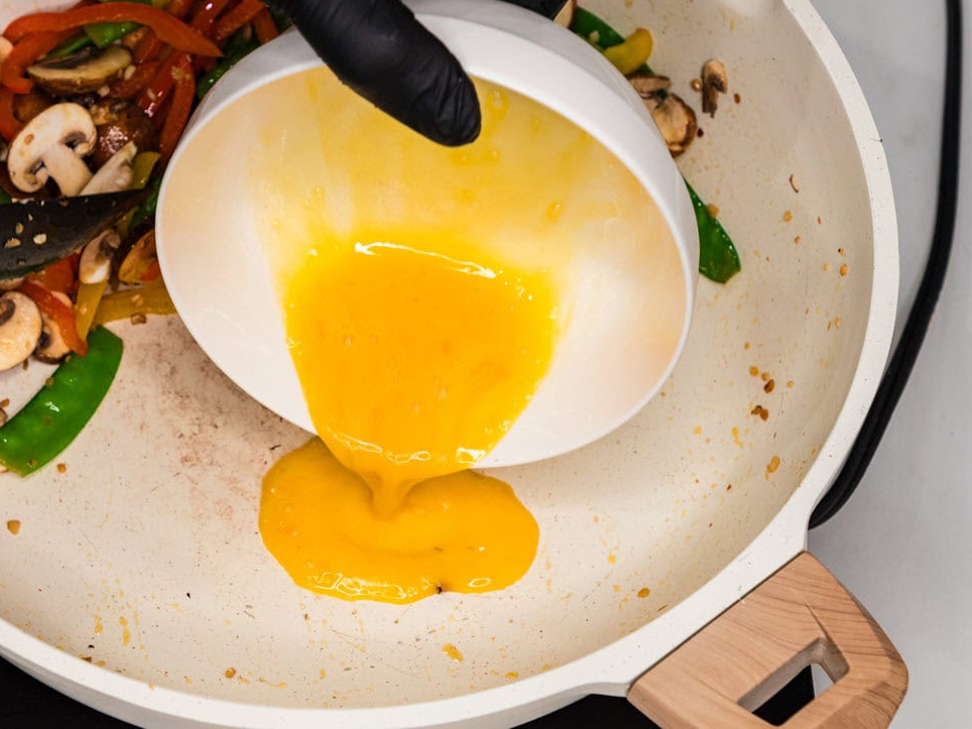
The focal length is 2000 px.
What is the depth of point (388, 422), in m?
0.524
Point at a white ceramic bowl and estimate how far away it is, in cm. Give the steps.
Position in the image: (602, 262)
Edge pixels: (166, 176), (696, 253)
Apparent span = √((696 − 166)² + (253 − 176)²) = 536 px
Actual span ≈ 13.9 cm
Distance = focal length × actual span / apparent span = 2000 × 13.9 / 536 = 51.9 cm
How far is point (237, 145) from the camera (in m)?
0.522
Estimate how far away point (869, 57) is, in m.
0.601
